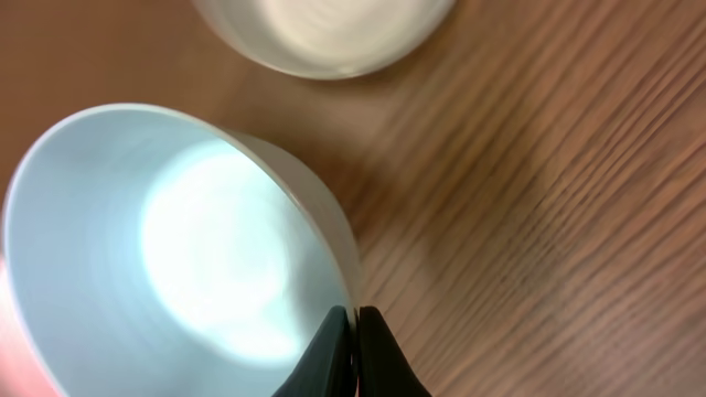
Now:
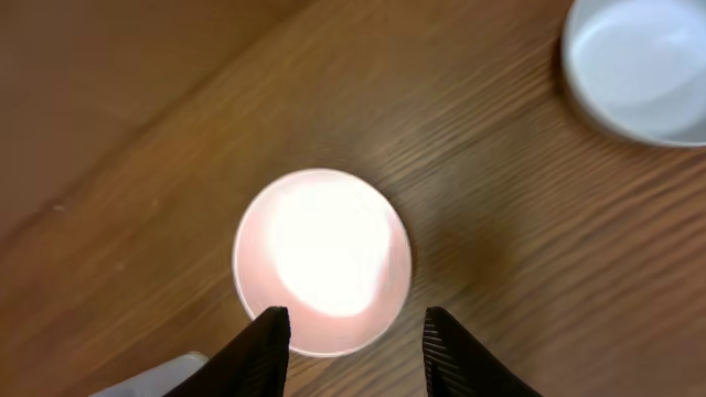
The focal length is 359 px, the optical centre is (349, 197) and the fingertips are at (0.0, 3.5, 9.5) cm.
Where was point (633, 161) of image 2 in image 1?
[367, 95]
